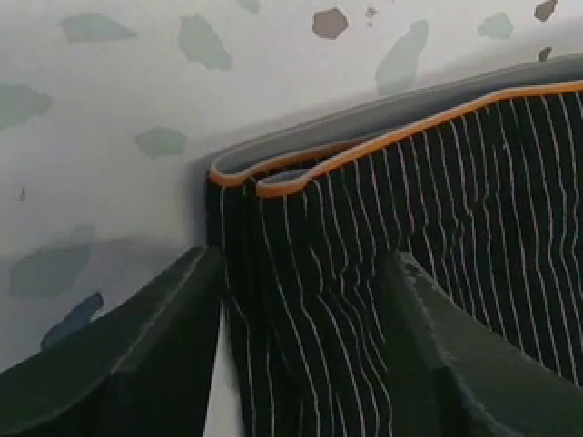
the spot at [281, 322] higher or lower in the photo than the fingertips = Lower.
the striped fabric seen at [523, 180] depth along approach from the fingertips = 5 cm.
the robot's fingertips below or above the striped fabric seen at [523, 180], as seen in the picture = Below.
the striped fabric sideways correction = Right: 6 cm.
